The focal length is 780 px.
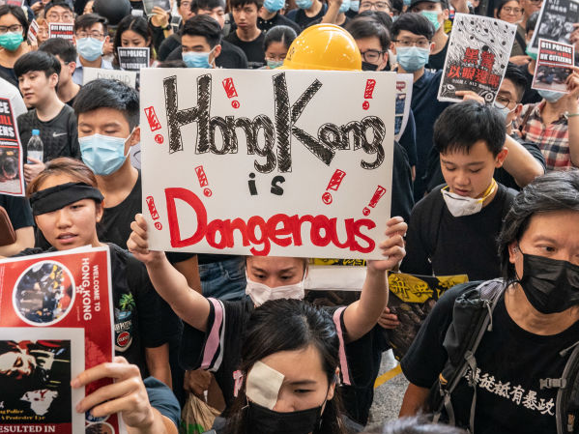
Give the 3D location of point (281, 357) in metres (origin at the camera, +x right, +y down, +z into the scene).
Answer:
(-0.02, 0.37, 2.05)

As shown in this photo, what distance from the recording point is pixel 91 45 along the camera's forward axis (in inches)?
233

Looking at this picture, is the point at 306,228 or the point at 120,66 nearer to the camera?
the point at 306,228

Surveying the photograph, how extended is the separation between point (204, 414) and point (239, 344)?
1.63 ft

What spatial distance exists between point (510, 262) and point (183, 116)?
107 cm

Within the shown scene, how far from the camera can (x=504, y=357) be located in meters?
2.15

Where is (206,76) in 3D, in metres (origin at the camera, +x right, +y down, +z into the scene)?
(-0.25, -0.43, 2.36)

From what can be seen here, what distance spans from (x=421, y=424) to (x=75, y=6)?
950 centimetres

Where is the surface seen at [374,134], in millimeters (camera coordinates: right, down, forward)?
(254, -247, 2333)

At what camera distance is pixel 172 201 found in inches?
94.7

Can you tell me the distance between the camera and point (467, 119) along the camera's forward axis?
3.05 meters

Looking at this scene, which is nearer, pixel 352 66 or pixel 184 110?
pixel 184 110

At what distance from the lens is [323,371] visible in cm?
210

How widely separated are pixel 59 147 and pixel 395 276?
2.32 meters

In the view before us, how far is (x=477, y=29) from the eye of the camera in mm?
4280

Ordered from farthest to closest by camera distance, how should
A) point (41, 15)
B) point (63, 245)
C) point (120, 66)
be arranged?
1. point (41, 15)
2. point (120, 66)
3. point (63, 245)

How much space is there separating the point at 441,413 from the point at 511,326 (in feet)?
1.09

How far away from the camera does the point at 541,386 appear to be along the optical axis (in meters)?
2.09

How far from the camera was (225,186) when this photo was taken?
2395 millimetres

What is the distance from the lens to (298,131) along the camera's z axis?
2.35 metres

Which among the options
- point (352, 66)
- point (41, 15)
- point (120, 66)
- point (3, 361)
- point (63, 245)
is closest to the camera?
point (3, 361)

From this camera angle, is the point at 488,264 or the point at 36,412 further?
the point at 488,264

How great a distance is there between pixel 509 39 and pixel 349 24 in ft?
3.82
